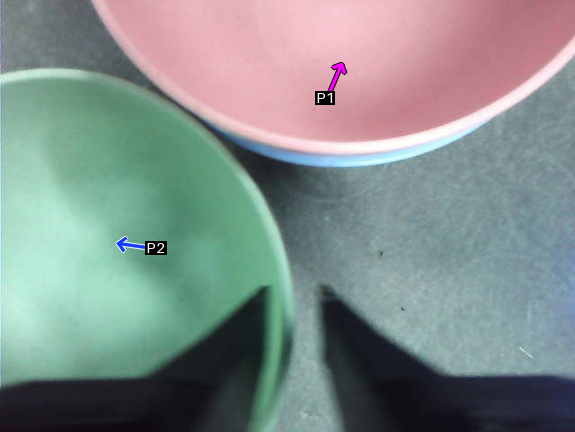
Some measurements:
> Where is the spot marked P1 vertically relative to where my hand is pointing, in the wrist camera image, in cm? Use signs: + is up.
+7.1
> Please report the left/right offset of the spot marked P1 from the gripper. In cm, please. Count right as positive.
+2.1
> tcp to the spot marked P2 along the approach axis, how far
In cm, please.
7.5
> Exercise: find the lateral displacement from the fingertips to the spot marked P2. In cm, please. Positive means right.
-8.6
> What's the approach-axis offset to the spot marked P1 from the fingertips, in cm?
9.3
